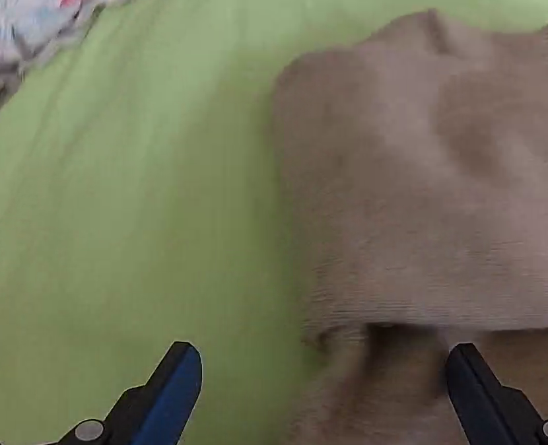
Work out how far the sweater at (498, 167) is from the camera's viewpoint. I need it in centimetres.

Roughly 13.7 centimetres from the viewpoint.

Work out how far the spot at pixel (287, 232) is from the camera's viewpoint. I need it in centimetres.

Roughly 17.1 centimetres from the viewpoint.

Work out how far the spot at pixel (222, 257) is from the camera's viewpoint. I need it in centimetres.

Roughly 16.7 centimetres from the viewpoint.

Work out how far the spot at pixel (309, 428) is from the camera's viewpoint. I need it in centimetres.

Roughly 10.9 centimetres from the viewpoint.

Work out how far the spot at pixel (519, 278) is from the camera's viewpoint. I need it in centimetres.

Roughly 11.2 centimetres from the viewpoint.

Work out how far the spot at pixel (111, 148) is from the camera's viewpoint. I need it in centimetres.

Roughly 21.4 centimetres from the viewpoint.

